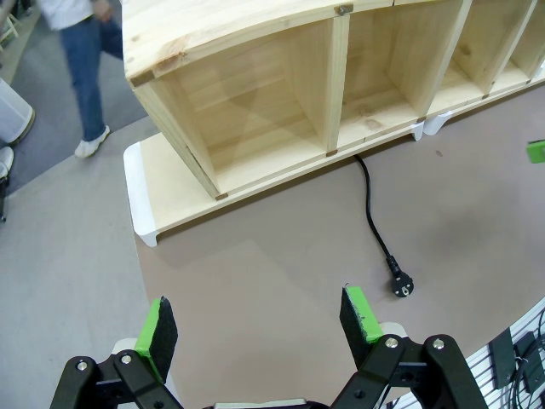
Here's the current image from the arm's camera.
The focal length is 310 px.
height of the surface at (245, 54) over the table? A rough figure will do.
About 159 mm
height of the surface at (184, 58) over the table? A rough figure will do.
About 334 mm
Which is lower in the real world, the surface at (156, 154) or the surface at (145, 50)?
The surface at (156, 154)
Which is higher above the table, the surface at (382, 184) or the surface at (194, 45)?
The surface at (194, 45)
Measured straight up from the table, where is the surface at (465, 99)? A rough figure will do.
About 67 mm
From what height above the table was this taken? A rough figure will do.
About 501 mm
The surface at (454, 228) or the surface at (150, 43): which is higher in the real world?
The surface at (150, 43)
